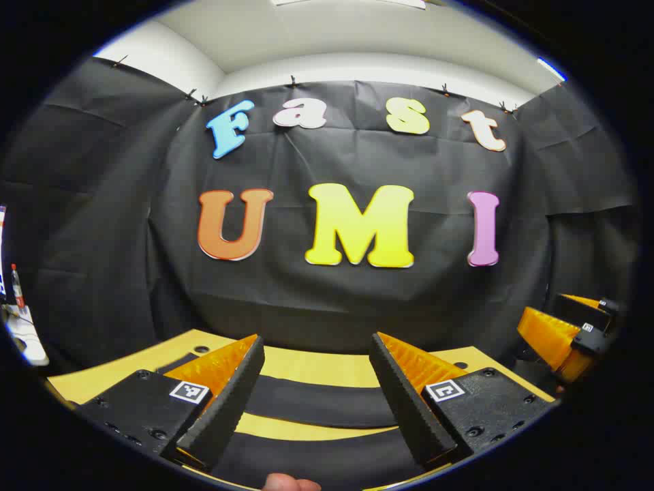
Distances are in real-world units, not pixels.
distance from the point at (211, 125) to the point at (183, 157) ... 21.5 centimetres.
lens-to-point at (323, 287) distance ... 65.0 centimetres.
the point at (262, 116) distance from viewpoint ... 74.1 centimetres.
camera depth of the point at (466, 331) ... 61.7 centimetres.
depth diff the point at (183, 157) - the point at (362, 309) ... 10.3 centimetres.
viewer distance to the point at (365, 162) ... 68.0 centimetres.
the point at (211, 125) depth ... 76.2 centimetres.
